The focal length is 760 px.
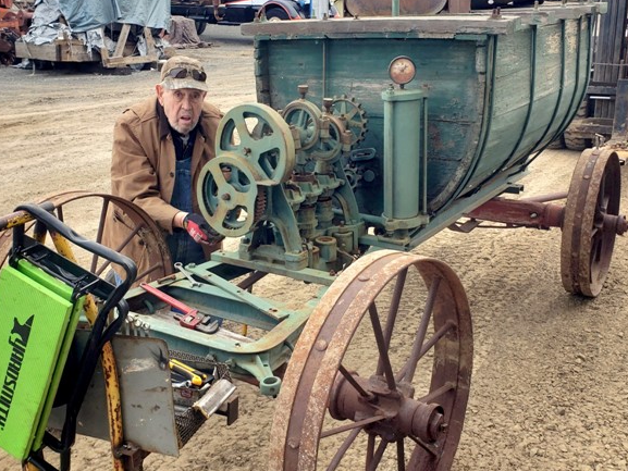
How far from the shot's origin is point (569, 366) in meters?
3.96

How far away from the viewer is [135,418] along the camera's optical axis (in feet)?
6.95

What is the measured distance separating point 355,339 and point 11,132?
7.22 meters

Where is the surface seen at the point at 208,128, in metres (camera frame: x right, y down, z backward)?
(-0.53, -0.53, -3.75)

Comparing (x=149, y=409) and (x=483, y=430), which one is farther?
(x=483, y=430)

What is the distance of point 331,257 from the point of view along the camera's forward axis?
327 centimetres

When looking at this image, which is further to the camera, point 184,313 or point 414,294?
point 414,294

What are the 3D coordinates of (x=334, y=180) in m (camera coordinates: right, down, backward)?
(0.09, -0.24, -3.28)

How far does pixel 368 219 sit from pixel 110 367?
172 cm

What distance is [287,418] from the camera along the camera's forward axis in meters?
2.13

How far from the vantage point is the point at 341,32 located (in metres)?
3.50

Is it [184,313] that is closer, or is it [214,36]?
[184,313]

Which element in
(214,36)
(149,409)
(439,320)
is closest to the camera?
(149,409)

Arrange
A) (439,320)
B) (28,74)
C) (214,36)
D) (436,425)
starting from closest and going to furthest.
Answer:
(436,425), (439,320), (28,74), (214,36)

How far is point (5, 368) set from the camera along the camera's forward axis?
81.3 inches

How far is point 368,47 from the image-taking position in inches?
139

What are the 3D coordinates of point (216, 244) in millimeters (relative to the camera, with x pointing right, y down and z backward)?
(-499, 44, -3847)

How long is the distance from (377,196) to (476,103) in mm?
629

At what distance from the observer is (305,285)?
5070 millimetres

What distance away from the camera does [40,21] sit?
50.0 ft

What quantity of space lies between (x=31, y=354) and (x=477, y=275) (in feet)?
12.2

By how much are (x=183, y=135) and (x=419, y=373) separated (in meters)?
1.68

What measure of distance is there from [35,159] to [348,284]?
269 inches
